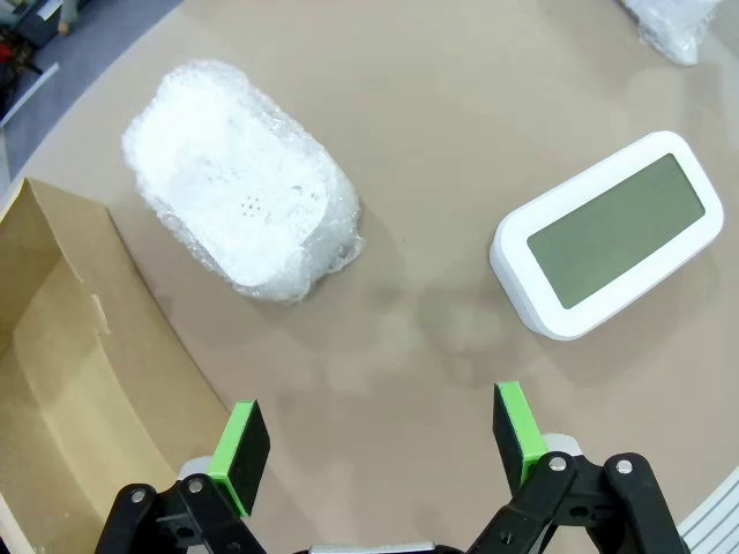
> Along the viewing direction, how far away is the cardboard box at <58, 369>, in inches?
11.2 in
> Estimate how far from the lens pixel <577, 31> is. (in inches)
9.7 in
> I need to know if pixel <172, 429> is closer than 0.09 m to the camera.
No
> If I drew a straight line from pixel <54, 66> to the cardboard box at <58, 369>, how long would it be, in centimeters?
237.2 cm
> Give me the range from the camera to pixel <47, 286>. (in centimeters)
29.6 cm
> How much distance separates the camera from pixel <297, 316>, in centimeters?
25.9 cm
